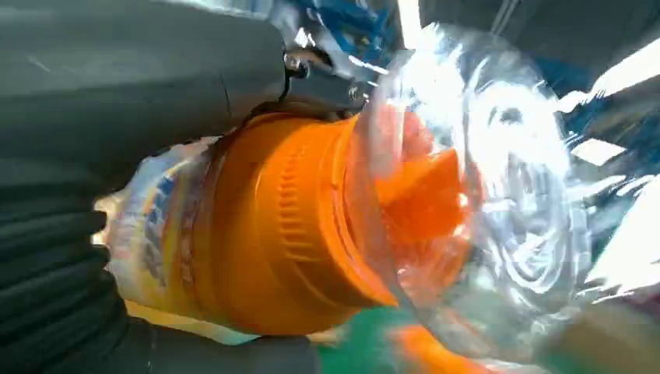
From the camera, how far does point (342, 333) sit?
48.0 centimetres

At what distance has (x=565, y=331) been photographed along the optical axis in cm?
74.9
